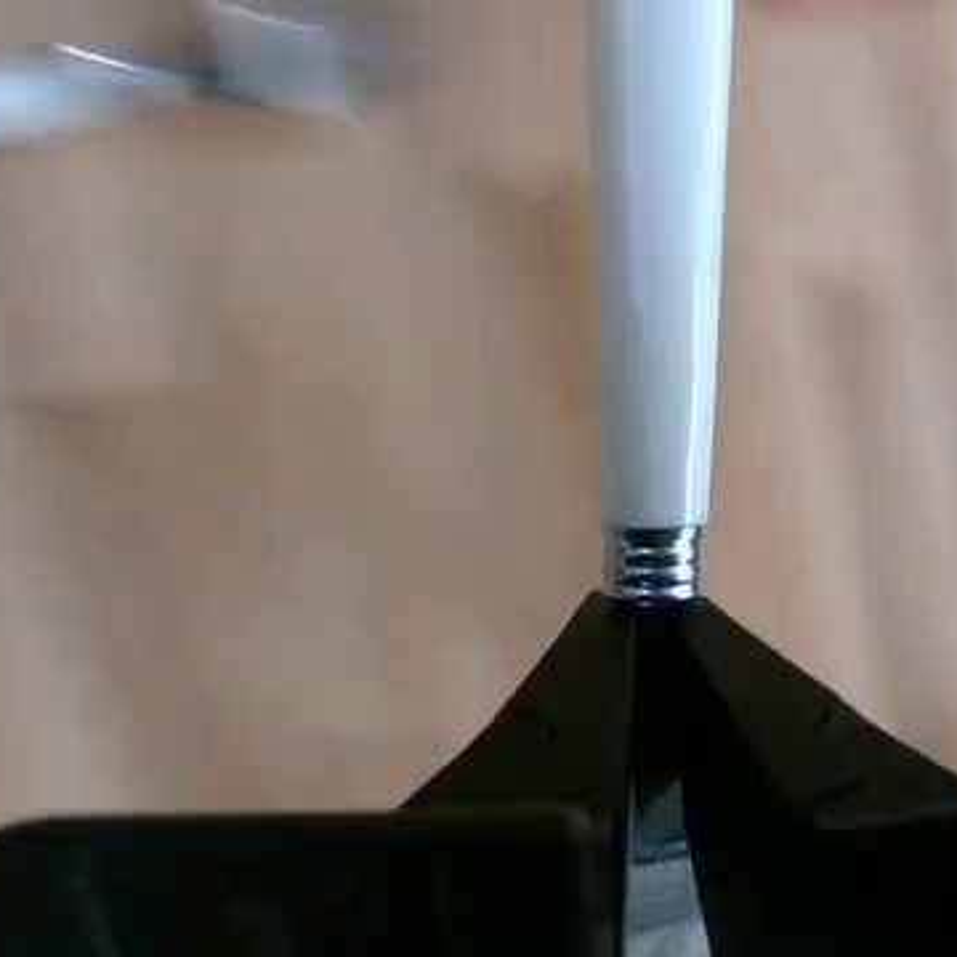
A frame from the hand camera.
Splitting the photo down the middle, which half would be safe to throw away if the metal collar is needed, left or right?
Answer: left
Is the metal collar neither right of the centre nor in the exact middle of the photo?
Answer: no
